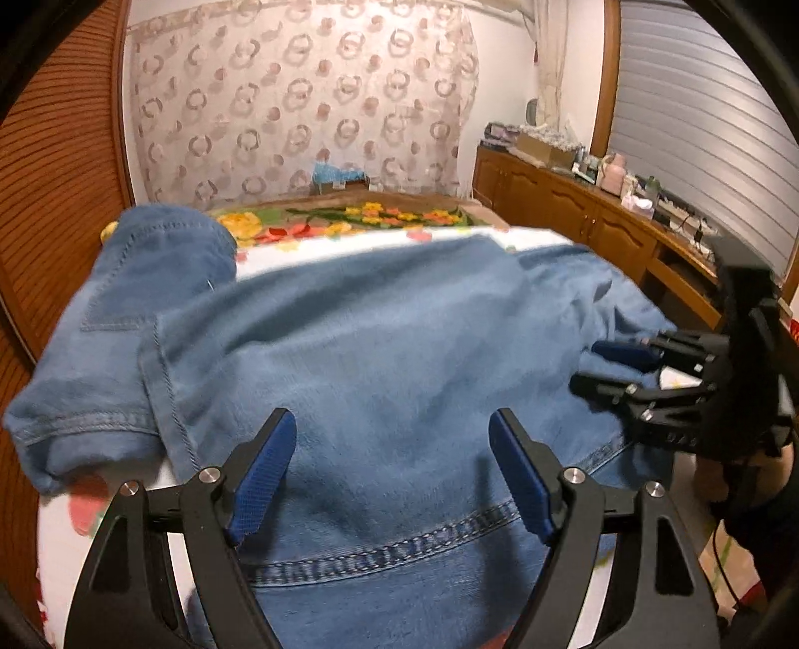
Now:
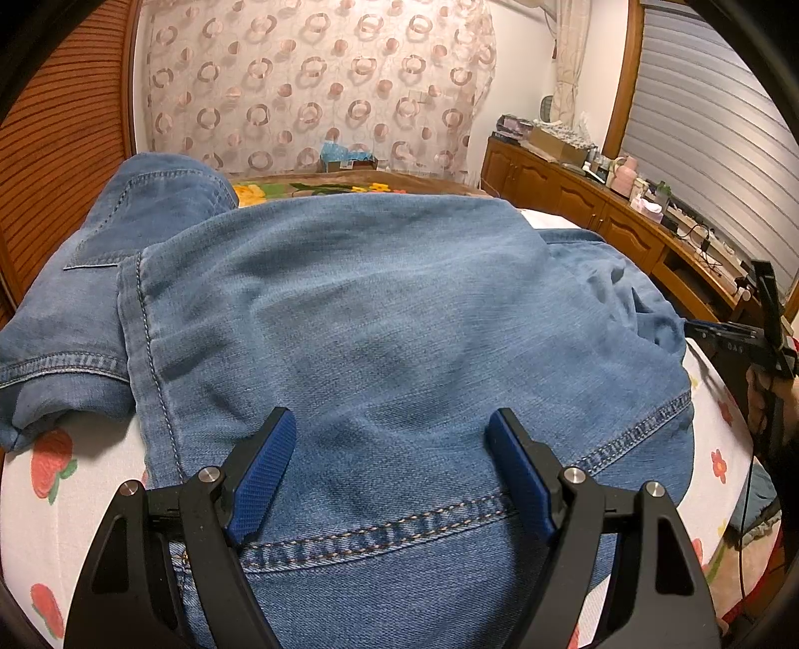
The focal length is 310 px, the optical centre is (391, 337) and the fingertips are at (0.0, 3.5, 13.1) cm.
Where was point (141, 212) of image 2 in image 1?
[146, 267]
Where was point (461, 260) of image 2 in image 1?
[441, 305]
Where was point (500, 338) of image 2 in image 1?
[479, 373]
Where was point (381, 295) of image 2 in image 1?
[369, 345]
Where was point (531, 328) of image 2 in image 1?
[508, 363]
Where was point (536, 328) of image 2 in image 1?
[512, 363]
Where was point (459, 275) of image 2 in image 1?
[439, 320]
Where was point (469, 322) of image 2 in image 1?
[450, 362]
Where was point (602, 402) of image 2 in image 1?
[570, 427]
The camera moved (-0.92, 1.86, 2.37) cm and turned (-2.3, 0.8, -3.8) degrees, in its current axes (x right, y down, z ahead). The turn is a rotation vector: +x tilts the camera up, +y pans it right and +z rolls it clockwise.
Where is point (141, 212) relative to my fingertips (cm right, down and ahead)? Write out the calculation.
Same point in image 1: (146, 267)
Lens distortion: too large to triangulate
Depth by eye ≈ 17.7 cm
Right of the camera ≈ -20.6 cm
Down from the camera ≈ -10.3 cm
Offset = (right, down, depth) - fingertips = (-20.6, -10.3, 17.7) - (0.0, 3.5, 13.1) = (-20.6, -13.8, 4.6) cm
Between the fingers? no
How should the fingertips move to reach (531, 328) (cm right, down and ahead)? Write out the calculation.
Same point in image 1: (508, 363)
Lens distortion: too large to triangulate
Depth by eye ≈ 15.1 cm
Right of the camera ≈ 7.4 cm
Down from the camera ≈ -0.5 cm
Offset = (right, down, depth) - fingertips = (7.4, -0.5, 15.1) - (0.0, 3.5, 13.1) = (7.4, -4.0, 2.0) cm
Between the fingers? no
